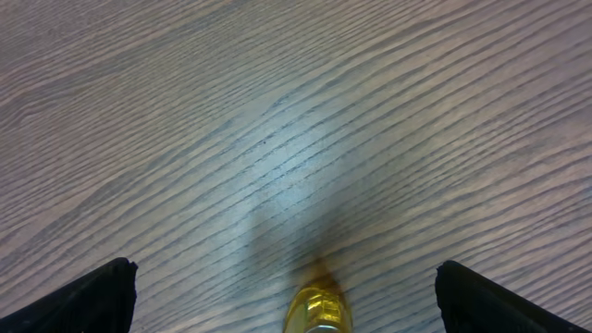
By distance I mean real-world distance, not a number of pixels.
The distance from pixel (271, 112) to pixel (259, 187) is 5.7 centimeters.
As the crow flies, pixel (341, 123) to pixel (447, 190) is 8.9 centimeters.
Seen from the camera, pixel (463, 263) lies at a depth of 20.7 centimeters.
